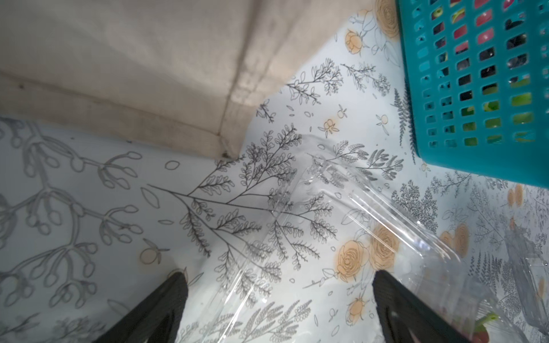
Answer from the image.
Input: In the wrist camera image, does the gripper need to move up or down to point straight at the teal basket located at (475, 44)?
Output: Up, toward the teal basket.
Input: Is the target, the teal basket, left or right of where the fingers are?
Output: Confirmed: right.
Input: Along the approach vector, what's the offset from the TCP to the teal basket? (Unit: mm)
Output: The teal basket is 91 mm ahead.
